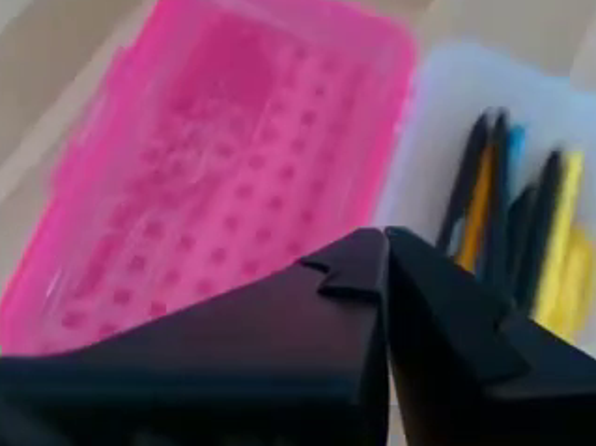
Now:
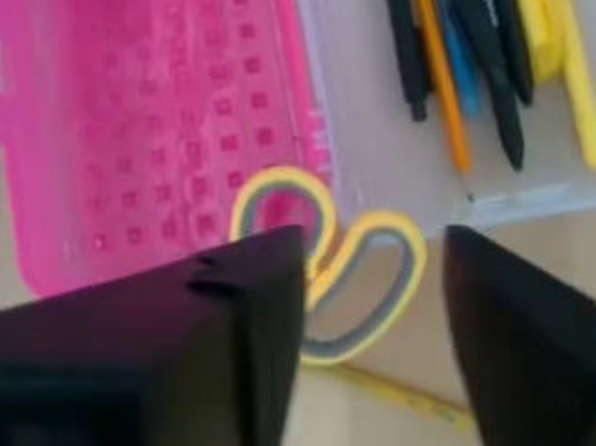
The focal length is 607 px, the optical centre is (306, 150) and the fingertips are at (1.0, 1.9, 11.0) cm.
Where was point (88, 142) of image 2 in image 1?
[119, 219]
